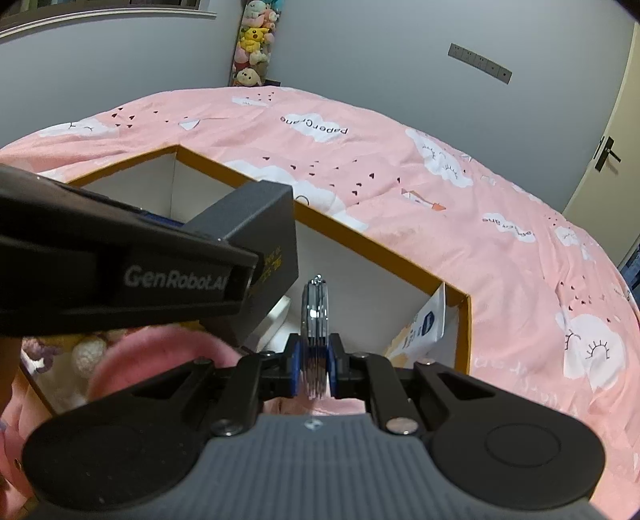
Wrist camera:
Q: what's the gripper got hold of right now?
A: A shiny silver, narrow object
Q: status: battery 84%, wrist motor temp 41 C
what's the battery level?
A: 84%
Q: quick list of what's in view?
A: A black gripper, a shiny silver item, an open box, a dark smaller box, a white packet, pink bedding, plush toys, a wall strip and a door.
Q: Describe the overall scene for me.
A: A gripper is working over an open box with gold-brown edges and a white interior, set on a bed with pink printed bedding. The box has a dark smaller box, a white packet and some pink plush-looking stuff in it or beside it. Behind the bed are a grey wall, a cream door with a black handle and a column of plush toys.
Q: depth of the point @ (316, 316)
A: 129 mm
